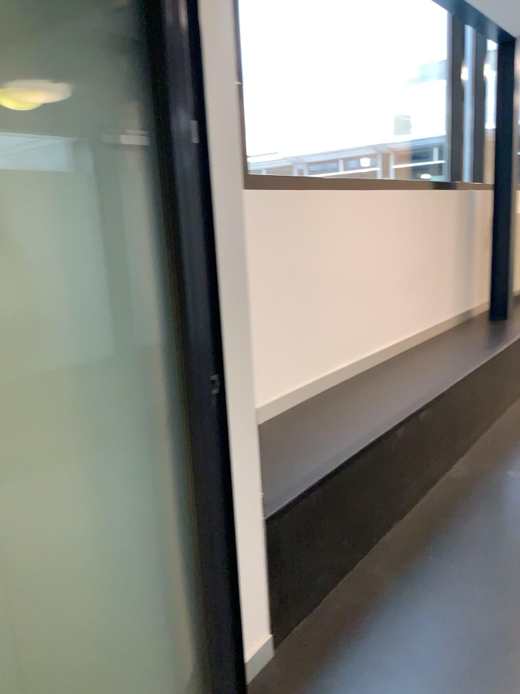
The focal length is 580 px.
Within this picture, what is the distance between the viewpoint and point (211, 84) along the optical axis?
58.7 inches

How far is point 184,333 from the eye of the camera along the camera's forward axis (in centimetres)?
133

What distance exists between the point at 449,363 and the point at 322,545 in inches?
69.8

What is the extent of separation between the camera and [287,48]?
411 cm

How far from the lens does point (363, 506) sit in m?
2.44

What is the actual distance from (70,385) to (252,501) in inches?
32.4

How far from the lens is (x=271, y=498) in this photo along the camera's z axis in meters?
1.96

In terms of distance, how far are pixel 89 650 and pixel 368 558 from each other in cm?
138

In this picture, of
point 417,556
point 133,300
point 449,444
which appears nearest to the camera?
point 133,300

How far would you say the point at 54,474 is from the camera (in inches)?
48.1

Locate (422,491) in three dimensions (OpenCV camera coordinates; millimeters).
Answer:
(839, 775, 2953)

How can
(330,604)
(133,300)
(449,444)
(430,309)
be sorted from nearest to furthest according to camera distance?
(133,300)
(330,604)
(449,444)
(430,309)

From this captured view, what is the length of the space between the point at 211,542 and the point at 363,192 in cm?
241

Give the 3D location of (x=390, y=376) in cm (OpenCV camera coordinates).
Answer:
(75, 22, 331)

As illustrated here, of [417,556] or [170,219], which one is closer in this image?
[170,219]

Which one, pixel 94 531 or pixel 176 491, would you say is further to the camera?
pixel 176 491

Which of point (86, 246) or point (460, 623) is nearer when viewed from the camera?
point (86, 246)

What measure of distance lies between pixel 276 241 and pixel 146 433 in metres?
1.51

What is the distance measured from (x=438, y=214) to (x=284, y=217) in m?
2.00

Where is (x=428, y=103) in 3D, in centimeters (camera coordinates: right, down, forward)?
(132, -184, 448)

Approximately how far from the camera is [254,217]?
99.8 inches

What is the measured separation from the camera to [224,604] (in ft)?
4.94

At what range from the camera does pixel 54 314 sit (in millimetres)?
1189
